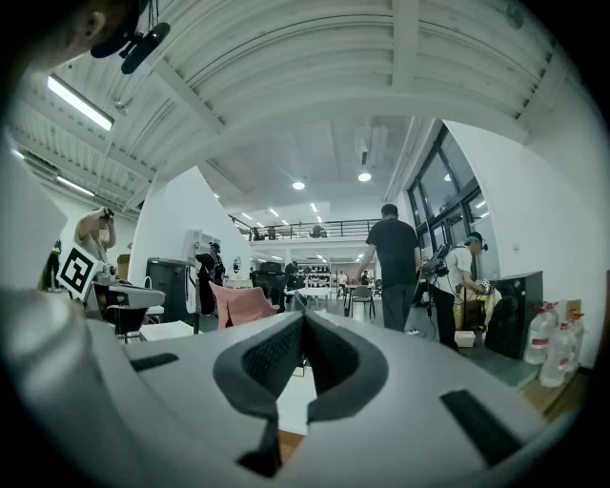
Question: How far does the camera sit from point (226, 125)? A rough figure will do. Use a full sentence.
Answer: The camera sees point (226, 125) at a depth of 121 centimetres.

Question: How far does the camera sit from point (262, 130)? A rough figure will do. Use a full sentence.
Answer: The camera sees point (262, 130) at a depth of 118 centimetres.

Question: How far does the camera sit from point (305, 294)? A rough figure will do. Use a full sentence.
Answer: The camera sees point (305, 294) at a depth of 201 centimetres.

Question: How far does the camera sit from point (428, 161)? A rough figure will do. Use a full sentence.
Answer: The camera sees point (428, 161) at a depth of 326 centimetres.

